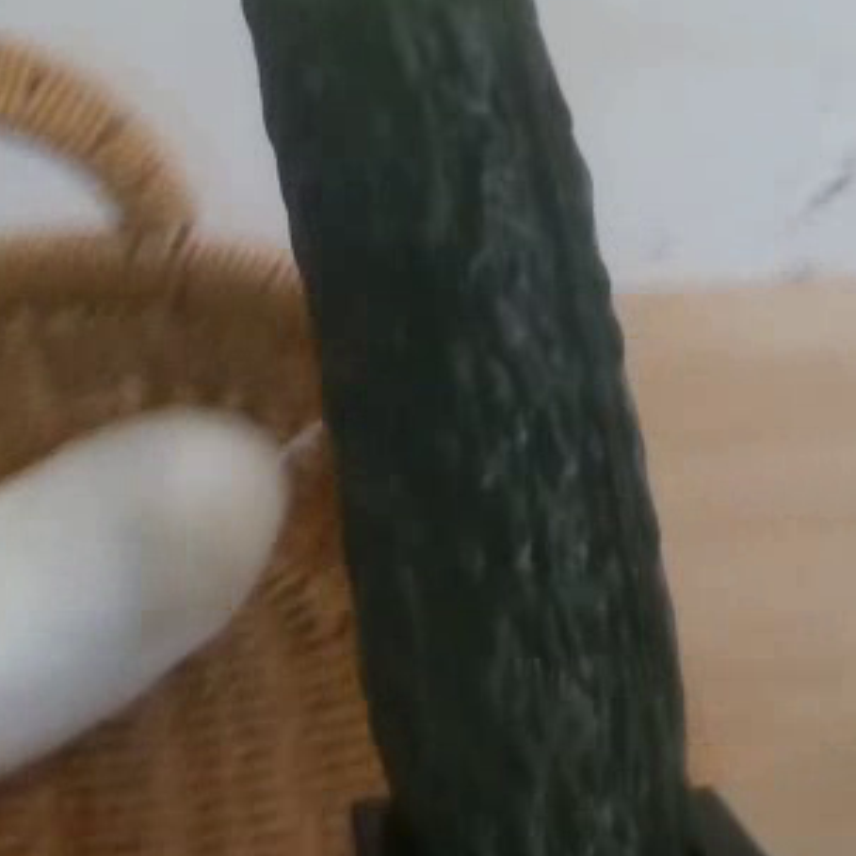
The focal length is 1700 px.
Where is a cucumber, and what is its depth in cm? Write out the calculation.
Pixel: (518, 639)
Edge pixels: (349, 562), (653, 514)
Size in pixels = √((653 - 349)² + (562 - 514)²) = 308 px
Actual size ≈ 2.8 cm
Depth = focal length · actual size / size in pixels = 1700 · 2.8 / 308 = 15.5 cm
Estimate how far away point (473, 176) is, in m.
0.146
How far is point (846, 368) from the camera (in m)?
0.405
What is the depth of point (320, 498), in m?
0.412
